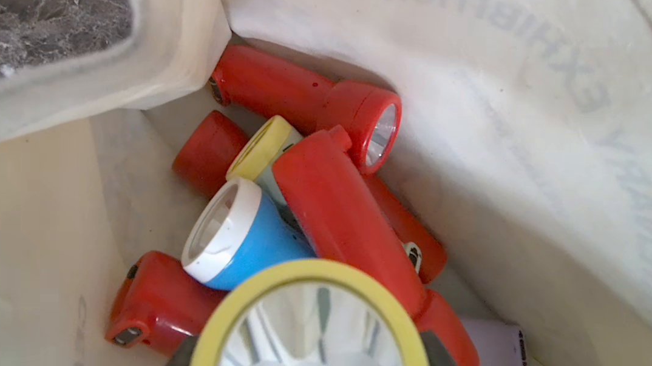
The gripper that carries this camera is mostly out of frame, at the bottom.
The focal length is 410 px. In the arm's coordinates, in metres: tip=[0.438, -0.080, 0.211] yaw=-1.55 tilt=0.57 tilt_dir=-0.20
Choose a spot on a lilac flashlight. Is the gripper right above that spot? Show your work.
Lilac flashlight: pixel (497, 349)
Where the gripper would land: (282, 263)
Offset right in the picture ≈ 0.145 m
Offset up in the picture ≈ -0.069 m
Picture right, in the arm's axes = (cos(yaw), sin(yaw)) = (cos(-1.55), sin(-1.55)) = (0.021, -1.000)
Picture up, in the arm's axes = (-sin(yaw), cos(yaw)) = (1.000, 0.021)
Move = offset right × picture right + offset up × picture up = 0.145 × (0.021, -1.000) + (-0.069) × (1.000, 0.021) = (-0.066, -0.146) m
Target = tip + move = (0.438, -0.080) + (-0.066, -0.146) = (0.372, -0.226) m
Length of the move = √((-0.066)² + (-0.146)²) = 0.160 m
Lined up (within 0.02 m)? 0.160 ≥ 0.02, so no
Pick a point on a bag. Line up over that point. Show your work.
Bag: pixel (549, 80)
Where the gripper would land: (282, 263)
Offset right in the picture ≈ 0.088 m
Offset up in the picture ≈ 0.069 m
Picture right, in the arm's axes = (cos(yaw), sin(yaw)) = (cos(-1.55), sin(-1.55)) = (0.021, -1.000)
Picture up, in the arm's axes = (-sin(yaw), cos(yaw)) = (1.000, 0.021)
Move = offset right × picture right + offset up × picture up = 0.088 × (0.021, -1.000) + 0.069 × (1.000, 0.021) = (0.071, -0.087) m
Target = tip + move = (0.438, -0.080) + (0.071, -0.087) = (0.509, -0.167) m
Length of the move = √(0.071² + (-0.087)²) = 0.112 m
Lined up before the move (within 0.02 m)? 0.112 ≥ 0.02, so no
